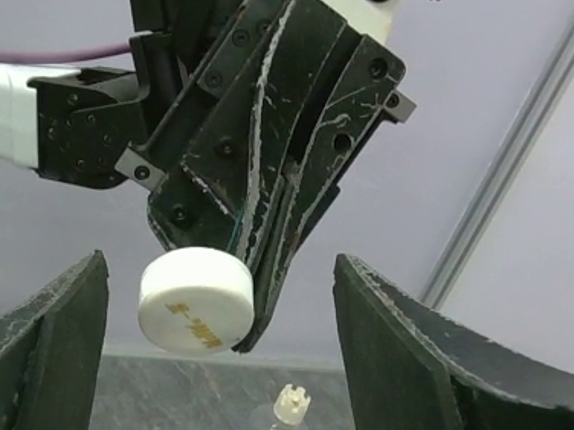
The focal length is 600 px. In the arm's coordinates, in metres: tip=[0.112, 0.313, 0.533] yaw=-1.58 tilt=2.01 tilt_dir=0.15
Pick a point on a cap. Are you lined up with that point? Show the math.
Cap: pixel (196, 301)
Spot straight below the gripper: (221, 273)
Gap right in the picture ≈ -0.004 m
Gap up in the picture ≈ -0.005 m
Picture right, in the arm's axes = (cos(yaw), sin(yaw)) = (cos(-1.58), sin(-1.58)) = (-0.009, -1.000)
Picture up, in the arm's axes = (-sin(yaw), cos(yaw)) = (1.000, -0.009)
Move = gap right · picture right + gap up · picture up = -0.004 · (-0.009, -1.000) + (-0.005) · (1.000, -0.009) = (-0.005, 0.004) m
Goal = tip + move = (0.112, 0.313) + (-0.005, 0.004) = (0.107, 0.317) m
Length of the move = √((-0.005)² + 0.004²) = 0.006 m
Lined up (within 0.02 m)? 0.006 < 0.02, so yes
